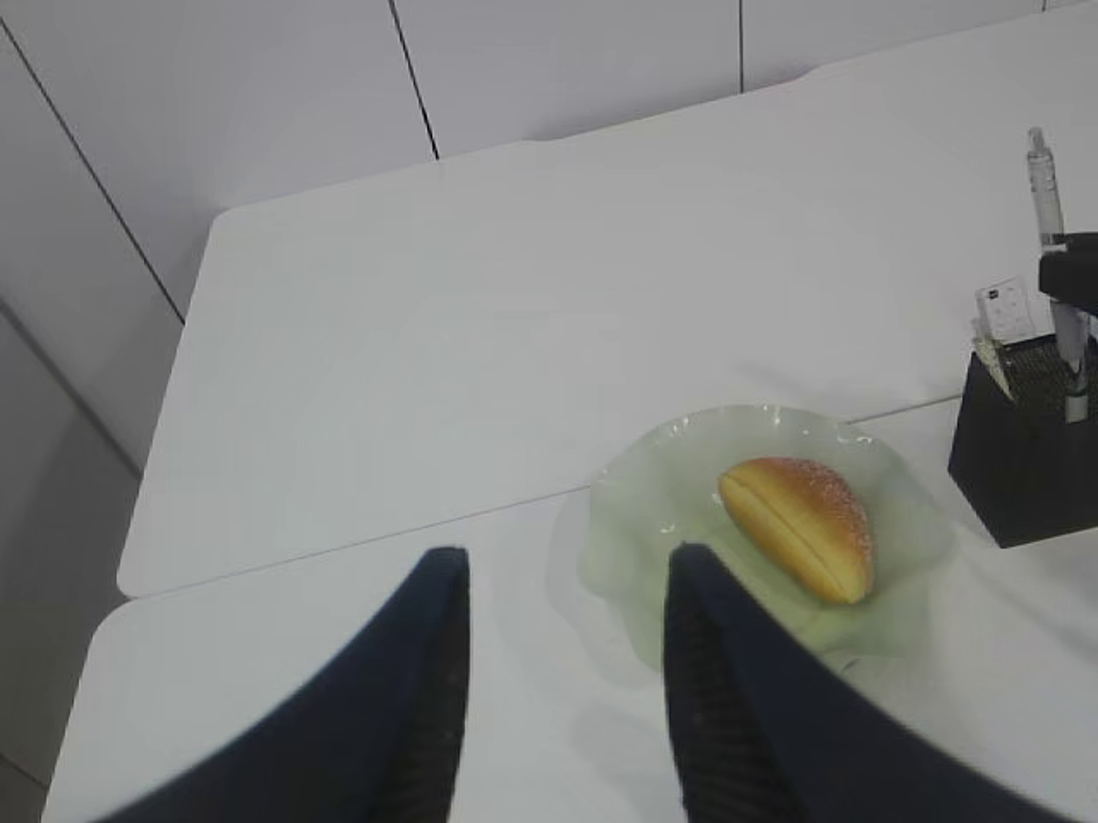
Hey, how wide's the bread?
About 2.6 inches, judging by the image.
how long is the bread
I'd say 4.0 inches.
